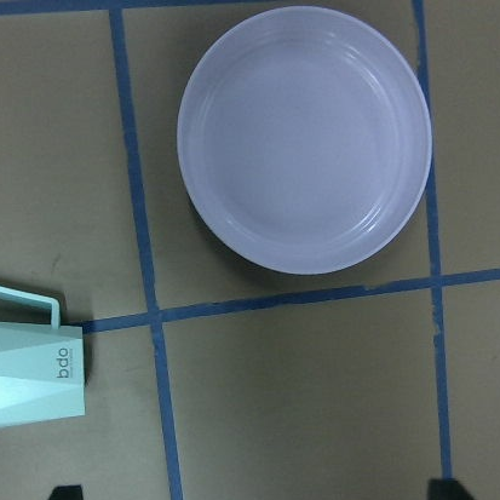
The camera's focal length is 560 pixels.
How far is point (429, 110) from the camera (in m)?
0.463
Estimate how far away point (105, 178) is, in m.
0.434
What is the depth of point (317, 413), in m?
0.480
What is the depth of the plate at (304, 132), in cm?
43.9
